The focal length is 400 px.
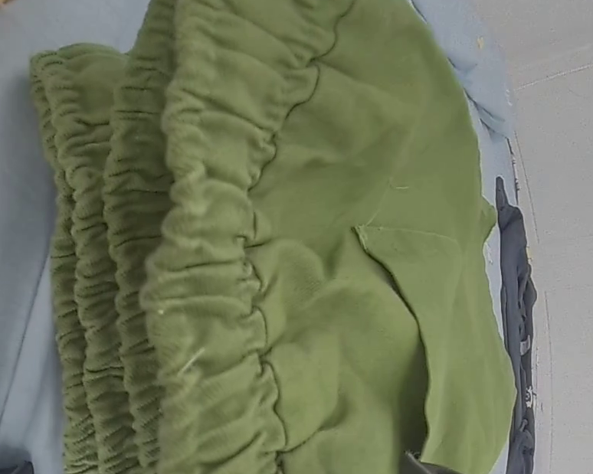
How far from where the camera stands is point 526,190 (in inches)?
44.54

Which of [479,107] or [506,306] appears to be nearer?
[506,306]

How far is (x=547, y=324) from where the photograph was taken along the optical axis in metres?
0.96

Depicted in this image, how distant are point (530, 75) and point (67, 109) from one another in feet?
5.01

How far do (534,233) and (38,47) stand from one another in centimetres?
123.6

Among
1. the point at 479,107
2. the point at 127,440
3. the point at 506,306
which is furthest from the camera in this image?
the point at 479,107

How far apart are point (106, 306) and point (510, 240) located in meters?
0.73

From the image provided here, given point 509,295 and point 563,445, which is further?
point 563,445

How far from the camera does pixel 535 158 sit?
3.759 ft

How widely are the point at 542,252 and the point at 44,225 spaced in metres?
1.21

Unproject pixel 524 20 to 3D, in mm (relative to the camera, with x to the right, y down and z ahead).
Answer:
(925, -855, 1412)

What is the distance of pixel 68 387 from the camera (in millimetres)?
71

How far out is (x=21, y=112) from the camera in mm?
80

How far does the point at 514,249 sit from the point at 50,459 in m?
0.77

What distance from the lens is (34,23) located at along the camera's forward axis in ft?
0.28

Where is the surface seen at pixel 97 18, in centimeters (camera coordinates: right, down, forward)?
(-5.7, -6.8, 10.3)

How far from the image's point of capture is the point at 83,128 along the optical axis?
0.07 metres

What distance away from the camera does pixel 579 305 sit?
92.7 cm

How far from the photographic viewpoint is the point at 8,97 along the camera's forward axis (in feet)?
0.26

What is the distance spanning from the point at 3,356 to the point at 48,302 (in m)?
0.02

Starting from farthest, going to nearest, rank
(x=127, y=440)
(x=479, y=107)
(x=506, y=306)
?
(x=479, y=107)
(x=506, y=306)
(x=127, y=440)

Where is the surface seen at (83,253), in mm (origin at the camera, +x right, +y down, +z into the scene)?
(-43, 3, 73)

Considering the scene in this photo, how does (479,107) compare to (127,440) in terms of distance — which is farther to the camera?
(479,107)
